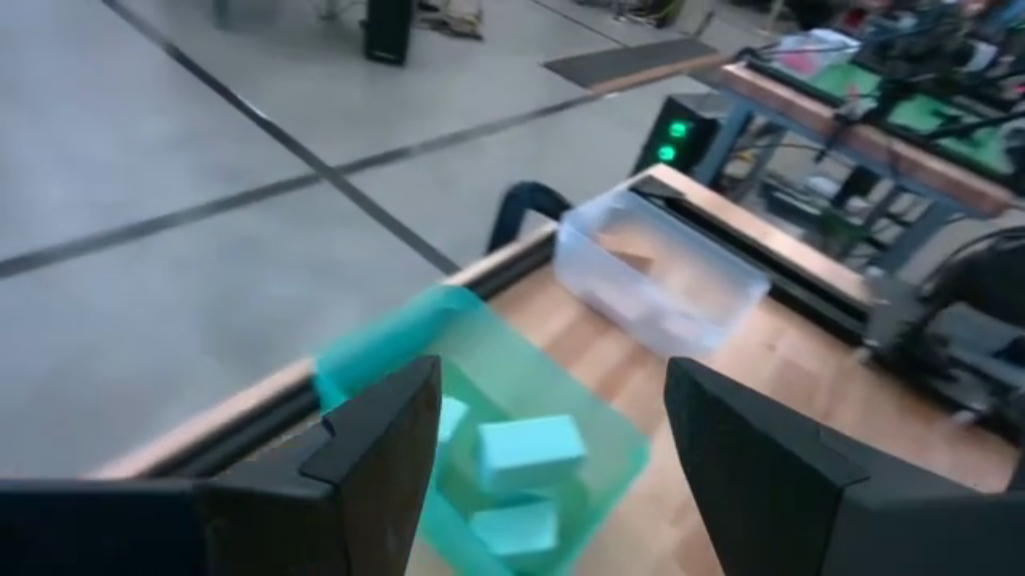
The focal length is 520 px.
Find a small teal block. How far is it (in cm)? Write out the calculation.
Location: (532, 453)
Edges: (481, 459), (585, 447)
Size in the image = √((585 - 481)² + (459 - 447)²) = 105 px
True size ≈ 6.2 cm
Distance = focal length · true size / size in the image = 520 · 6.2 / 105 = 30.7 cm
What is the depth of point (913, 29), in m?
1.274
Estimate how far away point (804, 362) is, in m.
0.531
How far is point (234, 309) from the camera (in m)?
1.417
